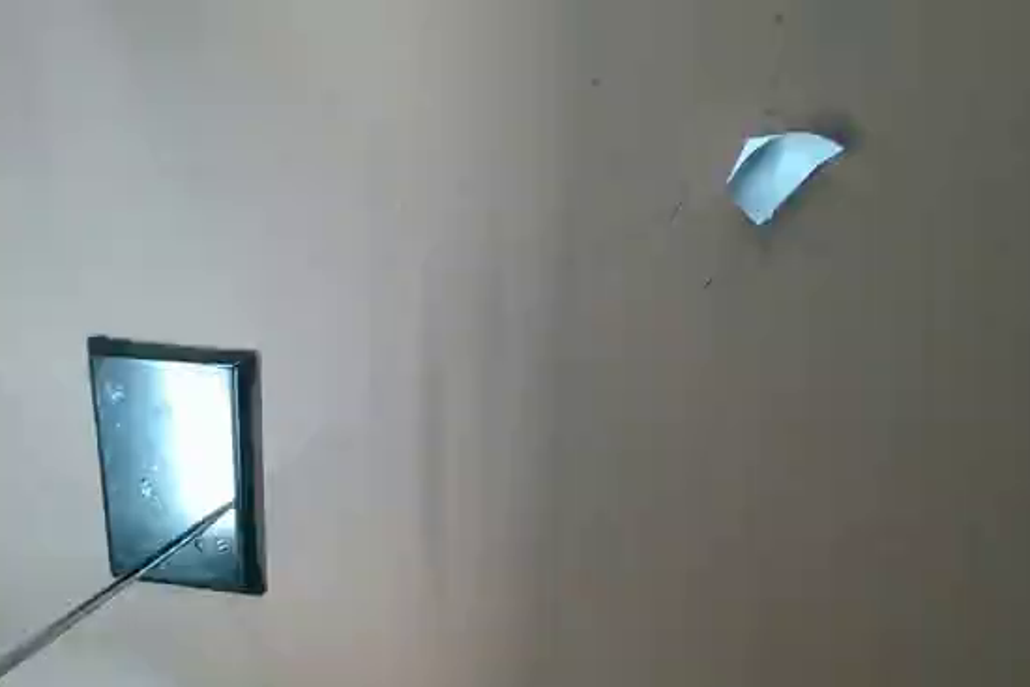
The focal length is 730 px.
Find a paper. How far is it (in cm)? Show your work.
Pixel: (776, 163)
Opposite edges: (755, 137), (798, 184)
Apparent size = sqrt((798 - 755)^2 + (184 - 137)^2) = 64 px
Actual size: about 4.4 cm
Depth = focal length * actual size / apparent size = 730 * 4.4 / 64 = 50.2 cm
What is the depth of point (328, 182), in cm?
51.7
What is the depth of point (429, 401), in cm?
55.8
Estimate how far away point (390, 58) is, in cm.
48.9
